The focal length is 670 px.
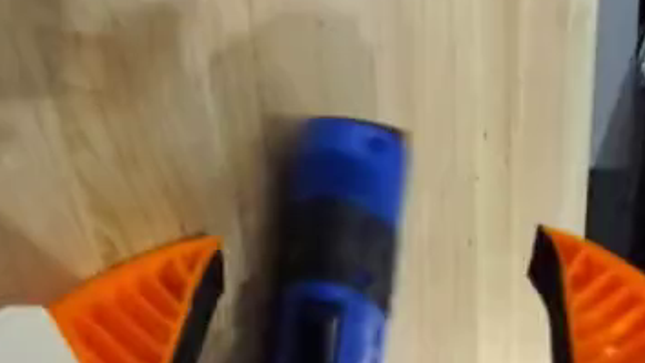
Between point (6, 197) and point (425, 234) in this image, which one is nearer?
point (6, 197)

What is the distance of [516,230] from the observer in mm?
364

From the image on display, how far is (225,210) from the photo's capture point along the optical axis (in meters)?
0.220

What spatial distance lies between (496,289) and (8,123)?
0.893 feet

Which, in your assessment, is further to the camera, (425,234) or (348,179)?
(425,234)

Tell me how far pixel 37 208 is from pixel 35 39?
0.042 meters

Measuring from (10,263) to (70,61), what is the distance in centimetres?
5.3

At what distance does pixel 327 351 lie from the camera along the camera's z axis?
211 millimetres

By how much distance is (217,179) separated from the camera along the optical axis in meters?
0.211

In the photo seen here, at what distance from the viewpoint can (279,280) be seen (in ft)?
0.787

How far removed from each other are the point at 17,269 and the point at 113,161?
0.037 meters

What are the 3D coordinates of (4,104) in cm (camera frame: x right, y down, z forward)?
(-7.5, -1.8, 16.2)

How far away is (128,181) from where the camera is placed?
0.190 meters

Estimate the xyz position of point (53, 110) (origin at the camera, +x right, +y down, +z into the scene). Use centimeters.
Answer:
(-6.7, -1.8, 17.0)

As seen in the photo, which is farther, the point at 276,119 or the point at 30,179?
the point at 276,119

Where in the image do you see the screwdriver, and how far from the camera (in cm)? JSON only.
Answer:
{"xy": [332, 280], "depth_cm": 21.4}

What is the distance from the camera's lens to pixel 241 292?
23.0cm

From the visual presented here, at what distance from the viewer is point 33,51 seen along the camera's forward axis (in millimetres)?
164
